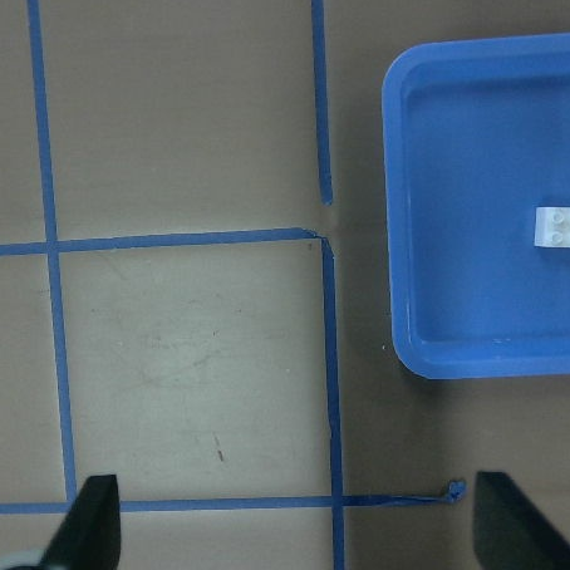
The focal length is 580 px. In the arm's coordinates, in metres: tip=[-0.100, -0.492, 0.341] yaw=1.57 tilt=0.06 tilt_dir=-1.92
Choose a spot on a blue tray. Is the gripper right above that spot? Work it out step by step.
Blue tray: pixel (504, 127)
Going straight down, the gripper lands at: (293, 302)
Error right in the picture ~ 0.175 m
Error up in the picture ~ 0.148 m
Picture right, in the arm's axes = (cos(yaw), sin(yaw)) = (cos(1.57), sin(1.57)) = (0.001, 1.000)
Picture up, in the arm's axes = (-sin(yaw), cos(yaw)) = (-1.000, 0.001)
Move = error right * picture right + error up * picture up = 0.175 * (0.001, 1.000) + 0.148 * (-1.000, 0.001) = (-0.148, 0.175) m
New position = tip + move = (-0.100, -0.492) + (-0.148, 0.175) = (-0.248, -0.317) m
Distance to move = sqrt((-0.148)**2 + 0.175**2) = 0.229 m
Lined up (within 0.02 m)? 0.229 >= 0.02, so no
